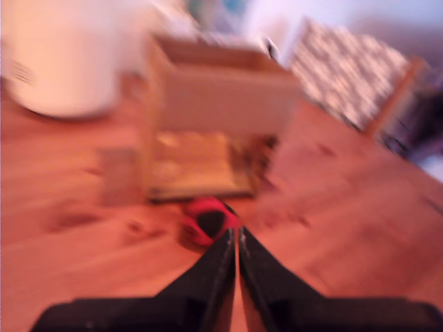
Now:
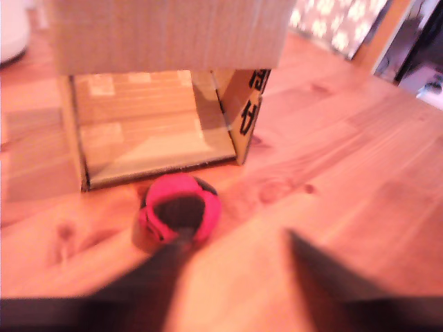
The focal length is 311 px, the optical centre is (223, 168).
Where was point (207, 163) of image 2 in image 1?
[231, 194]
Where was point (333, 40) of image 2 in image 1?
[346, 112]
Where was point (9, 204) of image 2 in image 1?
[98, 206]
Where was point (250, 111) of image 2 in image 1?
[263, 161]
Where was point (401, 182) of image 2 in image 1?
[378, 225]
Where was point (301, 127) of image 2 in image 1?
[305, 178]
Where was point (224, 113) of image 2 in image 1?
[246, 161]
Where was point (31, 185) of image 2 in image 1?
[113, 197]
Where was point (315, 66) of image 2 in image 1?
[326, 132]
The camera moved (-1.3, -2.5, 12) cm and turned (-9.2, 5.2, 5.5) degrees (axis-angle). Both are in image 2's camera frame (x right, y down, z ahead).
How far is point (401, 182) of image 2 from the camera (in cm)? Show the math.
Match in image 1: (378, 225)
Lens distortion: small
Corrected for the turn = (378, 225) rotated by (9.2, -5.2, -5.5) degrees = (345, 160)
Parallax in x = 345 − 401 = -56 px
Pixels from centre = 345 − 223 = 122 px
Depth = (focal length × move right − pixels from centre × move ahead) ÷ parallax = (311 × (-1.3) − 122 × 12) ÷ (-56) = (-404.3 − 1464) ÷ (-56) = -1868.3 ÷ (-56) = 33.4 cm
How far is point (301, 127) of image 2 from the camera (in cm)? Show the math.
Match in image 1: (305, 178)
Lens distortion: small
Corrected for the turn = (305, 178) rotated by (9.2, -5.2, -5.5) degrees = (274, 122)
Parallax in x = 274 − 301 = -27 px
Pixels from centre = 274 − 223 = 51 px
Depth = (focal length × move right − pixels from centre × move ahead) ÷ parallax = (311 × (-1.3) − 51 × 12) ÷ (-27) = (-404.3 − 612) ÷ (-27) = -1016.3 ÷ (-27) = 37.6 cm
